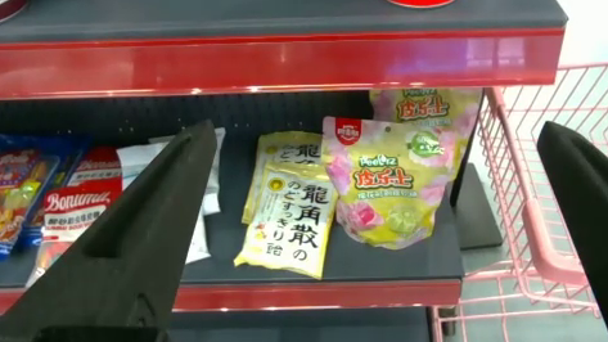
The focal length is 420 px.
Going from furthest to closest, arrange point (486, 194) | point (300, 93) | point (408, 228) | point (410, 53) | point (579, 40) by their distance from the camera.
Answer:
point (579, 40), point (486, 194), point (300, 93), point (408, 228), point (410, 53)

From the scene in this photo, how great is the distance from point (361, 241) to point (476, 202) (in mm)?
698

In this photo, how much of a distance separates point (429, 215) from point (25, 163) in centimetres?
68.9

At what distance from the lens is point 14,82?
32.7cm

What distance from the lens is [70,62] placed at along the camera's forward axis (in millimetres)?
316

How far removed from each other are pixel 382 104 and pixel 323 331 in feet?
1.816

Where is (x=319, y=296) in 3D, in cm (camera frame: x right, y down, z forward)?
(2.4, 18.1, 62.0)

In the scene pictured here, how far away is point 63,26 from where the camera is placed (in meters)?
0.319

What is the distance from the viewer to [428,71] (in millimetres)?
293

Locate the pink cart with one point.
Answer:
(554, 246)

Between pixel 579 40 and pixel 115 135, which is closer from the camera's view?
pixel 115 135

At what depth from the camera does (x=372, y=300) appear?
2.010 feet

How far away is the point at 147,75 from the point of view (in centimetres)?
31.3

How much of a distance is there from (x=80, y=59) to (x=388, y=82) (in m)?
0.222

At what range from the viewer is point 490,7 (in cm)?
28.5

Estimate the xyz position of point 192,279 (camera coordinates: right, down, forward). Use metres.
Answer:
(-0.161, 0.157, 0.640)

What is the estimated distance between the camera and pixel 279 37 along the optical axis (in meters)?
0.293

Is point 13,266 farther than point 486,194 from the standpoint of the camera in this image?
No
